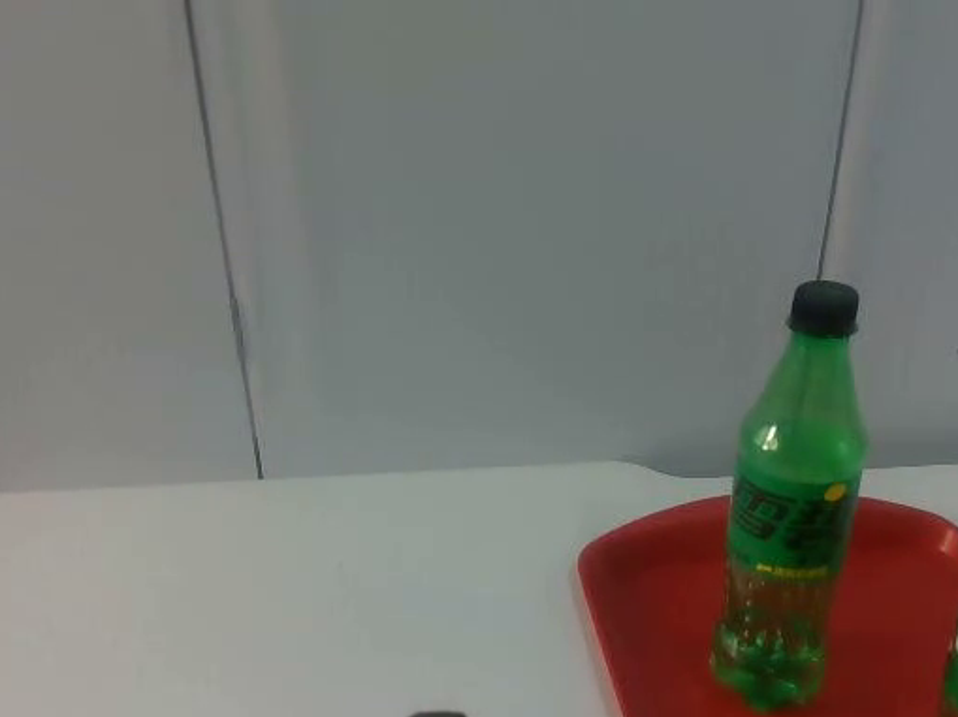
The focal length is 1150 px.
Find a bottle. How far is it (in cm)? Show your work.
Pixel: (800, 460)
Edges: (734, 483), (854, 506)
Size in the image = √((854 − 734)² + (506 − 483)²) = 122 px
Actual size ≈ 5.8 cm
Distance = focal length × actual size / size in the image = 1150 × 5.8 / 122 = 54.7 cm
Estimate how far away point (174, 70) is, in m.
0.67
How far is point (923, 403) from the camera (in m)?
0.85
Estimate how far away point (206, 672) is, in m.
0.67
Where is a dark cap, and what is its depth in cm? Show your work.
Pixel: (825, 305)
Edges: (791, 308), (857, 308)
Size in the image = 857 − 791 = 66 px
Actual size ≈ 2.8 cm
Distance = focal length × actual size / size in the image = 1150 × 2.8 / 66 = 48.8 cm
